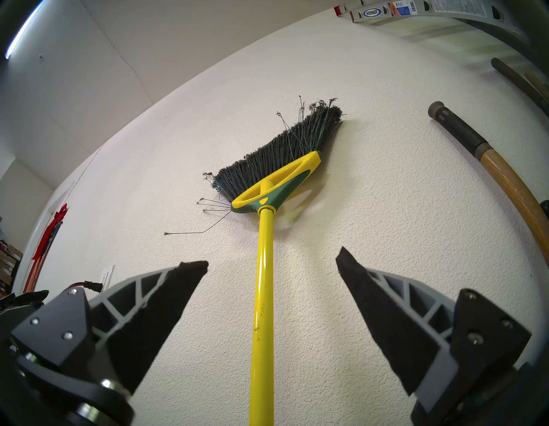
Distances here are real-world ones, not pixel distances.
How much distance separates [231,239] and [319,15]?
1.980 metres

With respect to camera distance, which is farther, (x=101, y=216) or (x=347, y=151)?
(x=101, y=216)

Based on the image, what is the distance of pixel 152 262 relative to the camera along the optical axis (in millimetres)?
546

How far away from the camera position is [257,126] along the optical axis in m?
0.726

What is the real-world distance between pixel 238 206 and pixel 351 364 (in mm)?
327

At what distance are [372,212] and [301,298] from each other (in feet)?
0.635

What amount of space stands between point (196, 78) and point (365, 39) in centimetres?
160.2

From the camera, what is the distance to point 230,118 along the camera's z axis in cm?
87.1

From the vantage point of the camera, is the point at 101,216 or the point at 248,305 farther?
the point at 101,216

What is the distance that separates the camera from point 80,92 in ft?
5.902

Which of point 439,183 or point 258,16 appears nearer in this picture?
point 439,183

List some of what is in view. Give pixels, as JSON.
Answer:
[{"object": "pole", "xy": [262, 312]}]

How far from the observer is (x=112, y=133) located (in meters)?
2.249

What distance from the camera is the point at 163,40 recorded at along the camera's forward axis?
160.8cm

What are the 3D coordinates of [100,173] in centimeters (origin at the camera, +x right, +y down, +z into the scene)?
(-133.4, -27.8, 146.3)

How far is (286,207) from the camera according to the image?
0.454 m

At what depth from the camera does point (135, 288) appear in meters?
0.074

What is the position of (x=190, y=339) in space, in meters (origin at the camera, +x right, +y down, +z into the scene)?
(-0.155, 0.249, 0.368)
